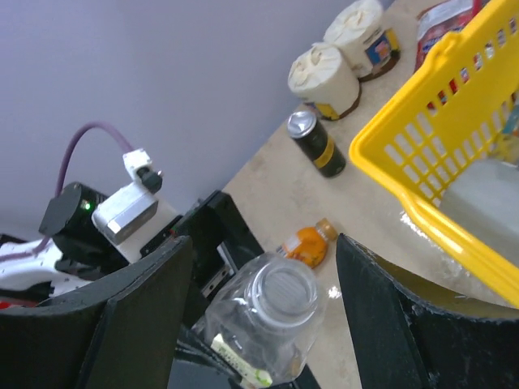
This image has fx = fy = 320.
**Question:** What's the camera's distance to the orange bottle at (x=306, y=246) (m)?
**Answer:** 0.547 meters

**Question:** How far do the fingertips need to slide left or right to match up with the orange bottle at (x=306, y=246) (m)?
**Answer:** 0.071 meters to the right

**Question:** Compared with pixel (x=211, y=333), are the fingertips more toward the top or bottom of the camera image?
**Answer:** top

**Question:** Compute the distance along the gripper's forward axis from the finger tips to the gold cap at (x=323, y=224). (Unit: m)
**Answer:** 0.242 meters

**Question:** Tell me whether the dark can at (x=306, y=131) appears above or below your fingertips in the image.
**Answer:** above

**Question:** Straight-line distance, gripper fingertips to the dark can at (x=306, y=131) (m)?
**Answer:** 0.400 meters

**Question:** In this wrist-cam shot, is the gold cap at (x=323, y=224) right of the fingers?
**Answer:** yes

